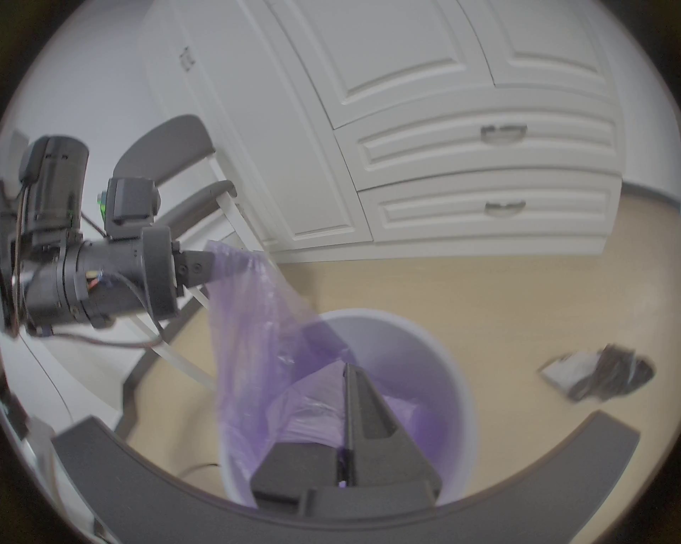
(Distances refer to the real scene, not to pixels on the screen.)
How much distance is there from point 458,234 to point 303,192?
50.7 centimetres

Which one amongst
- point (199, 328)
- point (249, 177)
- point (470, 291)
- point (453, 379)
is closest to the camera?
point (453, 379)

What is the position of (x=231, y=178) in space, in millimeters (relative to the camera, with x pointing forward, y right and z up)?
(654, -459, 400)

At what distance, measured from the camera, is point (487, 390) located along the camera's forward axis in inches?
9.45

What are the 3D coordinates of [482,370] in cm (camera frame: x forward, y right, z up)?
(27.0, 27.2, -18.7)

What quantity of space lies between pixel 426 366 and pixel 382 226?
1.564 feet

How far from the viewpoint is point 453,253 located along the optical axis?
0.520 m

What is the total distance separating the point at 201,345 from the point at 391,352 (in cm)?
84.5

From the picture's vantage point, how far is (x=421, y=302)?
0.458 m

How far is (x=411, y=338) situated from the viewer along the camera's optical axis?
0.159 meters

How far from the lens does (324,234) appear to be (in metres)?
0.687

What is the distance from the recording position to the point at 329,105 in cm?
36.3

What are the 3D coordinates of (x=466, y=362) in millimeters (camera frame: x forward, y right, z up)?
(297, 250, -178)

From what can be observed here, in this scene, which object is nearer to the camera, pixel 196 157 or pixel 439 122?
pixel 439 122

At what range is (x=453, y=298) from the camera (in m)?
0.423

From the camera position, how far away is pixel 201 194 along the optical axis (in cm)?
24.9

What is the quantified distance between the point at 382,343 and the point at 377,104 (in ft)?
1.606

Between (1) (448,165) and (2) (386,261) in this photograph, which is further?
(2) (386,261)

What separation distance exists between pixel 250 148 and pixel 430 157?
22.60 inches

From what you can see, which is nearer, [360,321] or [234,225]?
[360,321]

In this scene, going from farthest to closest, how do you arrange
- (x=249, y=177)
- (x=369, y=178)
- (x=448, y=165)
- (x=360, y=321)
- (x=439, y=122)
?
1. (x=249, y=177)
2. (x=369, y=178)
3. (x=448, y=165)
4. (x=439, y=122)
5. (x=360, y=321)

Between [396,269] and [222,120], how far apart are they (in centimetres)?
83.0

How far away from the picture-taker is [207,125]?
1.627ft
